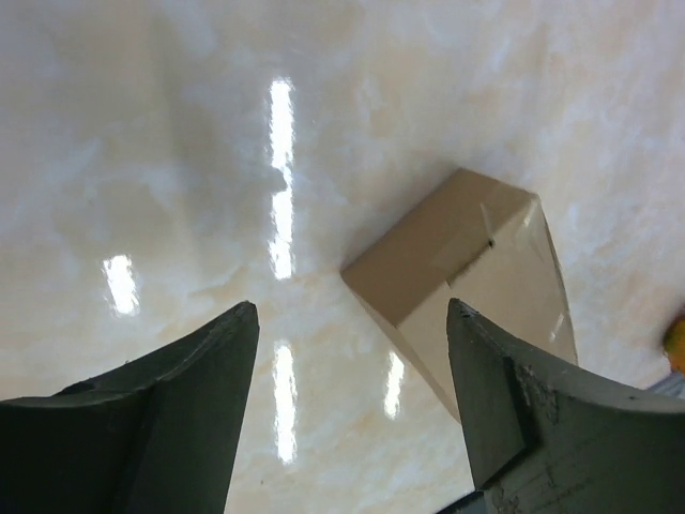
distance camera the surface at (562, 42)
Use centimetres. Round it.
23 centimetres
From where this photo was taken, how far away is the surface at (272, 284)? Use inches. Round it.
8 inches
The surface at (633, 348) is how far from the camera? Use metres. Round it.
0.50 metres
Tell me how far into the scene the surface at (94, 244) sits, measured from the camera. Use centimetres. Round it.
16 centimetres
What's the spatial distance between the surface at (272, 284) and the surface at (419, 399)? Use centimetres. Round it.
17 centimetres
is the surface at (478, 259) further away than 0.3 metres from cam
no
